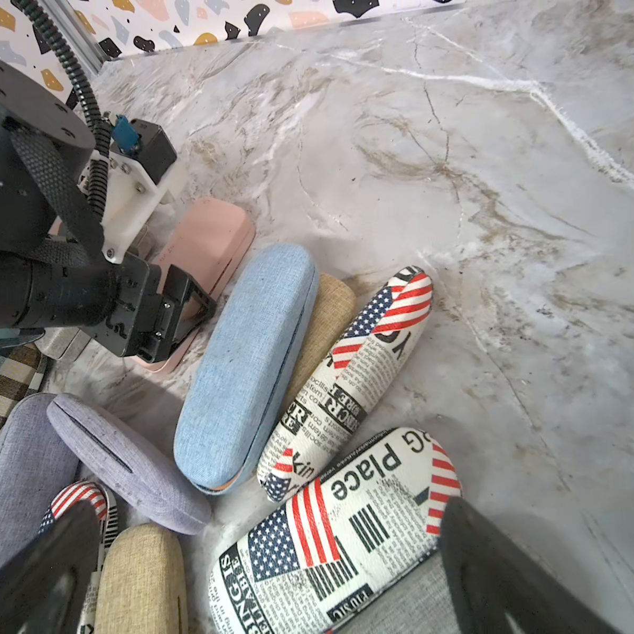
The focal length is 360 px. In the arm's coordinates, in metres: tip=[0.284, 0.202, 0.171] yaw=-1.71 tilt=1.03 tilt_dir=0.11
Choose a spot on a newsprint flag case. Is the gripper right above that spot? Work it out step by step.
Newsprint flag case: at (335, 537)
Going straight down, the gripper lands at: (354, 525)
Error right in the picture ~ -0.010 m
Error up in the picture ~ -0.005 m
Picture right, in the arm's axes = (cos(yaw), sin(yaw)) = (cos(-1.71), sin(-1.71)) = (-0.139, -0.990)
Picture up, in the arm's axes = (-sin(yaw), cos(yaw)) = (0.990, -0.139)
Move = error right * picture right + error up * picture up = -0.010 * (-0.139, -0.990) + (-0.005) * (0.990, -0.139) = (-0.004, 0.011) m
Goal = tip + move = (0.284, 0.202) + (-0.004, 0.011) = (0.280, 0.213) m
Distance to move = sqrt((-0.004)**2 + 0.011**2) = 0.012 m
Lined up (within 0.02 m)? 0.012 < 0.02, so yes
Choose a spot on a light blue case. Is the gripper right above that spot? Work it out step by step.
Light blue case: at (245, 368)
Going straight down, the gripper lands at: (354, 525)
Error right in the picture ~ -0.049 m
Error up in the picture ~ 0.077 m
Picture right, in the arm's axes = (cos(yaw), sin(yaw)) = (cos(-1.71), sin(-1.71)) = (-0.139, -0.990)
Picture up, in the arm's axes = (-sin(yaw), cos(yaw)) = (0.990, -0.139)
Move = error right * picture right + error up * picture up = -0.049 * (-0.139, -0.990) + 0.077 * (0.990, -0.139) = (0.083, 0.038) m
Goal = tip + move = (0.284, 0.202) + (0.083, 0.038) = (0.367, 0.240) m
Distance to move = sqrt(0.083**2 + 0.038**2) = 0.091 m
Lined up (within 0.02 m)? 0.091 >= 0.02, so no
